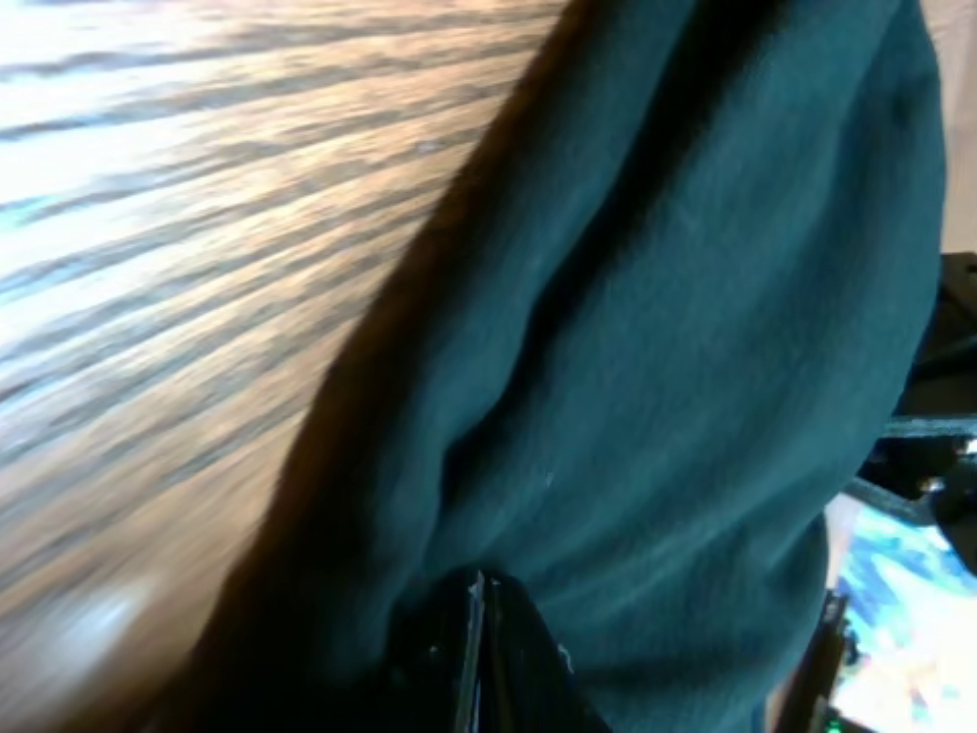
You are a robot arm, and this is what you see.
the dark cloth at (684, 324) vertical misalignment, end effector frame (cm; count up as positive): 3
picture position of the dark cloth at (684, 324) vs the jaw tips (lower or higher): higher
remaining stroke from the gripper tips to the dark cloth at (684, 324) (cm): 4
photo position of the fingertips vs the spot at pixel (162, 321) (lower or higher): lower
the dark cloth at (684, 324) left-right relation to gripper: right
